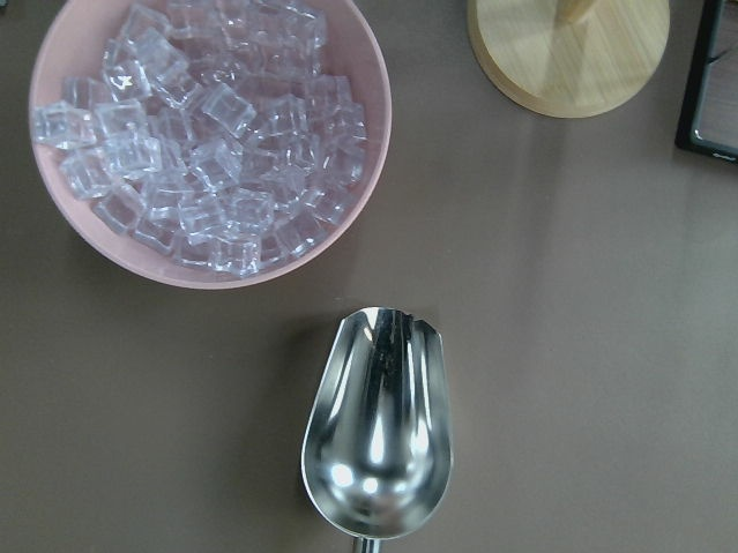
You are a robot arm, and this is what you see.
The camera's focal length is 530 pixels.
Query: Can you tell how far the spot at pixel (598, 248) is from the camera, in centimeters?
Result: around 39.4 centimeters
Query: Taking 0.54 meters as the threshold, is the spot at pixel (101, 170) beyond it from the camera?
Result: no
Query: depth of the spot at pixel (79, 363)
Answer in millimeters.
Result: around 382 millimeters
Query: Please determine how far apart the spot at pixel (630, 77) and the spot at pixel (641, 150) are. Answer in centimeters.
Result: around 5.4 centimeters
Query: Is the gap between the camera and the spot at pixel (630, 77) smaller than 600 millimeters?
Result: yes
